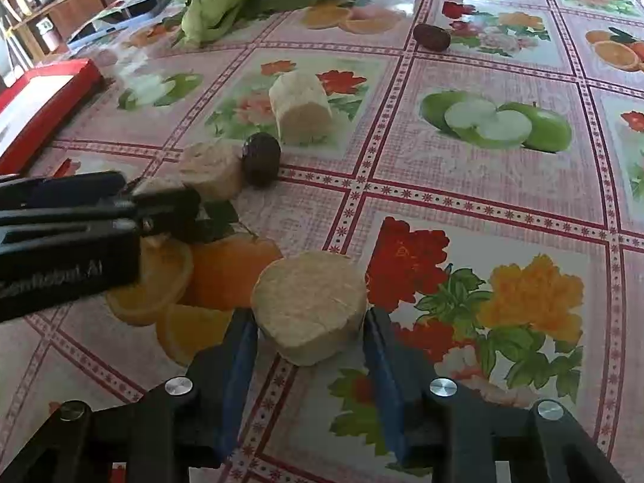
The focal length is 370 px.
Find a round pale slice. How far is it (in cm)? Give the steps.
Pixel: (310, 300)
Edge pixels: (262, 329), (363, 277)
Size in pixels = √((363 − 262)² + (329 − 277)²) = 114 px
Actual size ≈ 3.5 cm
Depth = focal length × actual size ÷ size in pixels = 370 × 3.5 ÷ 114 = 11.4 cm
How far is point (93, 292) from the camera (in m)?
0.089
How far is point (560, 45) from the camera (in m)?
0.198
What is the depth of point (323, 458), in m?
0.102
